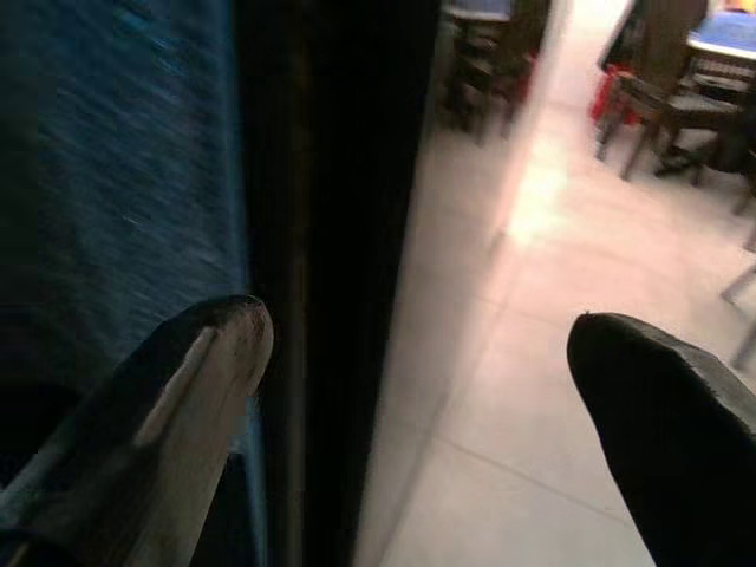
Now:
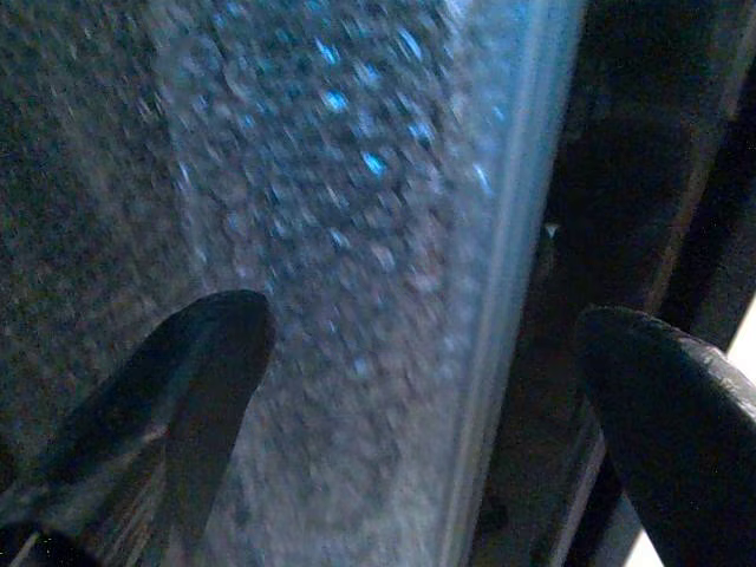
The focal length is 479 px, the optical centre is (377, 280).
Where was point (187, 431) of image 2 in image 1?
on the gripper
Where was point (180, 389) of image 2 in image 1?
on the gripper
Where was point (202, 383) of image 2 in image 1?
on the gripper
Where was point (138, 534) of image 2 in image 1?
on the gripper
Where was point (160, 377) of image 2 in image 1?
on the gripper
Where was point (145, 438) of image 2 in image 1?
on the gripper
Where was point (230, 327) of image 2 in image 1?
on the gripper
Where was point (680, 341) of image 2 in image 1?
on the gripper
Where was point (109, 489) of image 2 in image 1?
on the gripper
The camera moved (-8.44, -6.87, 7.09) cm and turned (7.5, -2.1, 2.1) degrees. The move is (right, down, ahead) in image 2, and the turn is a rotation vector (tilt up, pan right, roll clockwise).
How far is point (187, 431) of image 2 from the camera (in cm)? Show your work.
Same point in image 1: it moves with the camera, so can't triangulate
Depth by eye ≈ 6.2 cm
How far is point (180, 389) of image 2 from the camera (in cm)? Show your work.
Same point in image 1: it moves with the camera, so can't triangulate
Depth by eye ≈ 6.1 cm
